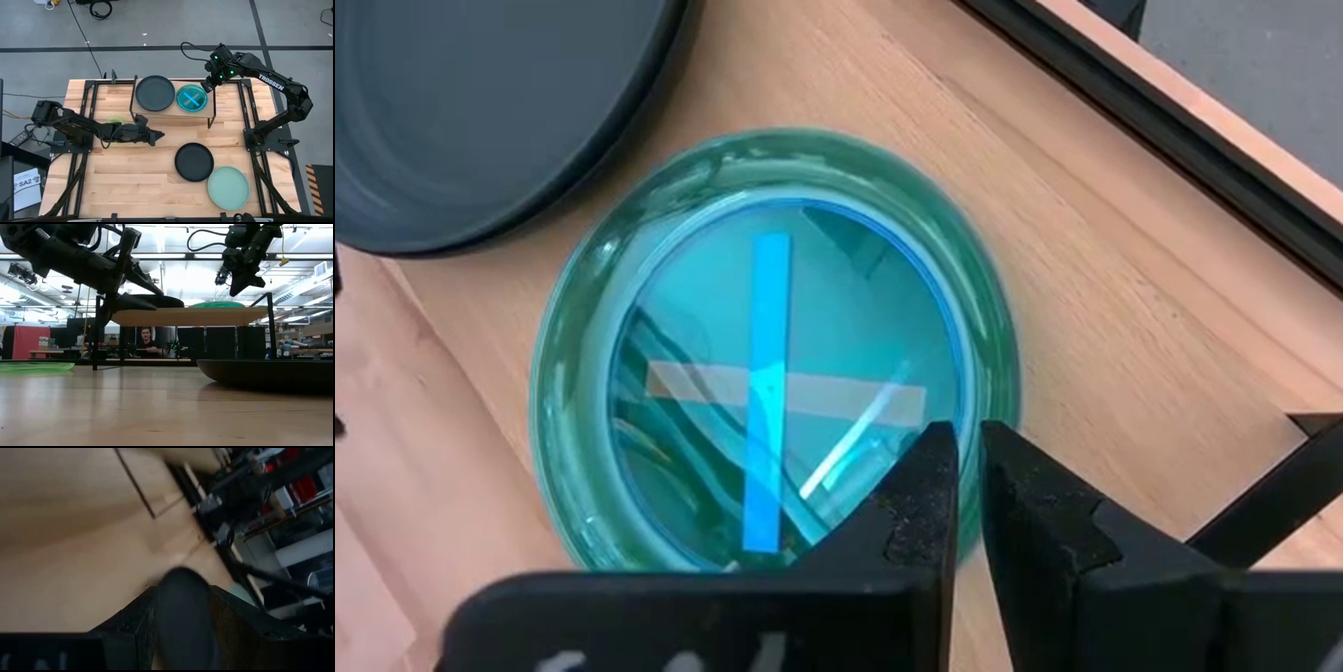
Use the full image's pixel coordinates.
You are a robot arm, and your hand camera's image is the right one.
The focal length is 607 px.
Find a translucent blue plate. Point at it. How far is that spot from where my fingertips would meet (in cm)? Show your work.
Where the fingertips would meet: pixel (972, 445), depth ≈ 10.9 cm
Translucent blue plate: pixel (771, 403), depth ≈ 19.3 cm
Forward = object depth - fingertip depth = 19.3 - 10.9 = 8.4 cm
Right of the fingertips ≈ -5.6 cm
Down from the fingertips ≈ 0.1 cm
Distance = √(forward² + right² + down²) = √(8.4² + (-5.6)² + 0.1²) = 10.1 cm
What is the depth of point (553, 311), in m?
0.20
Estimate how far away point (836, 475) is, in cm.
18.6
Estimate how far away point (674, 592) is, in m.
0.04
